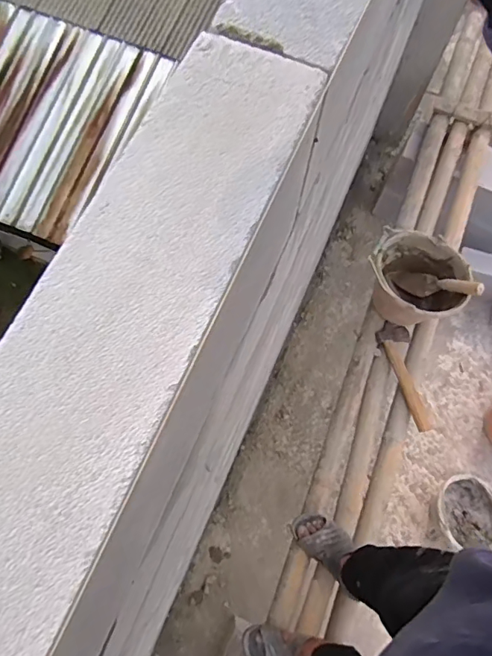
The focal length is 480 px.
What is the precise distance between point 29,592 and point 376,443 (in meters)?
1.35

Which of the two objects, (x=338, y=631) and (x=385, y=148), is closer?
(x=338, y=631)

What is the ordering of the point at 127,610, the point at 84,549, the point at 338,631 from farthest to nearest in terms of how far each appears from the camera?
the point at 127,610 → the point at 338,631 → the point at 84,549

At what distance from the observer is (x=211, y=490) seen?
1.78m

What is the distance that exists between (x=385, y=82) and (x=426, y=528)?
75.42 inches

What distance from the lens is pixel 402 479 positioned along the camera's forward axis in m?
1.91

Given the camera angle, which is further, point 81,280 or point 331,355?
point 331,355

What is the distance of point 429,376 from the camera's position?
2.07 metres

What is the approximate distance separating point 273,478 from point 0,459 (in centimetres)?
174.9

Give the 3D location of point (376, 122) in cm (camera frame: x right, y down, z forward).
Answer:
(63.9, -100.9, 233.9)

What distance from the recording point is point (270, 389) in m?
2.01

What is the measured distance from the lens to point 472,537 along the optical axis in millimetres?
1698

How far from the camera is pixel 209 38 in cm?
34.1

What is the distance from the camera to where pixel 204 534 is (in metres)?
1.78

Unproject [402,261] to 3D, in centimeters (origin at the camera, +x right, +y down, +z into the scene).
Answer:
(52.8, -22.5, 160.9)

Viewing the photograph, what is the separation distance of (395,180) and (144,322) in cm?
222.3

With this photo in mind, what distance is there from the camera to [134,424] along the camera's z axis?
0.800 ft

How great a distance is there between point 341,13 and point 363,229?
2007 millimetres

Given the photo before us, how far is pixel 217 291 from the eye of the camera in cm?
27.1

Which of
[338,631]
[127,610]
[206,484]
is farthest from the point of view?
[206,484]

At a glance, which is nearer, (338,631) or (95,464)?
(95,464)

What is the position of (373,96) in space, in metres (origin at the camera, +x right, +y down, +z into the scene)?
(0.590, -1.068, 2.197)

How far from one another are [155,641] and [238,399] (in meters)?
0.89
